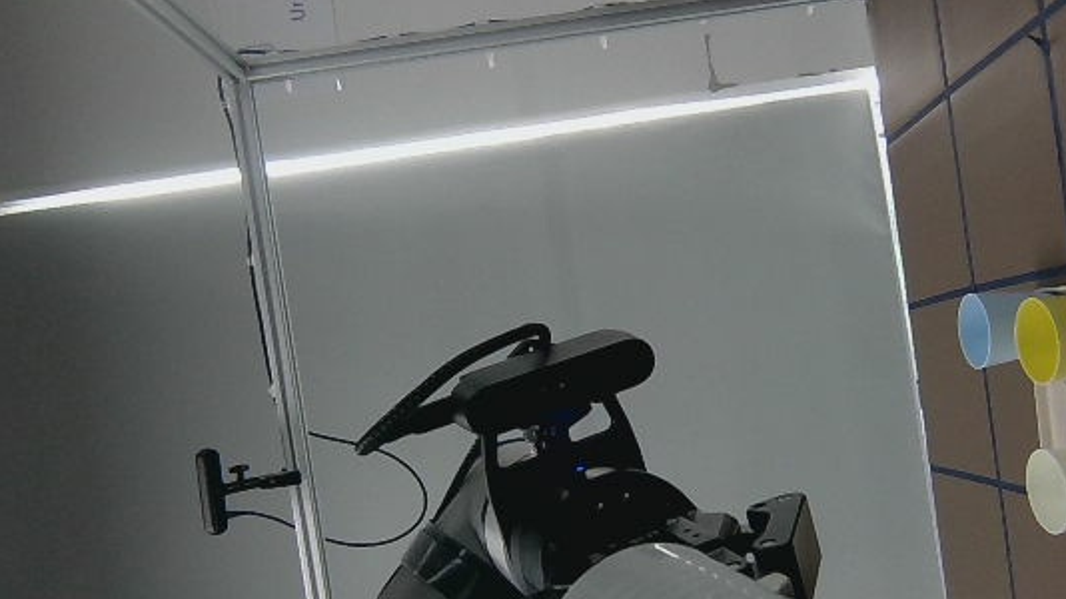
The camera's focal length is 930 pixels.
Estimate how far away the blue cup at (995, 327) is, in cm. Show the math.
Physical size ≈ 7.1 cm
Edge pixels: (995, 292), (995, 364)
Size in the image = 364 - 292 = 72 px
Distance from the camera = focal length × physical size / size in the image = 930 × 7.1 / 72 = 91.7 cm
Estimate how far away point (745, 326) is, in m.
1.992
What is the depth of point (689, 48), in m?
1.963
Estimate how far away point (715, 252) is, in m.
1.987
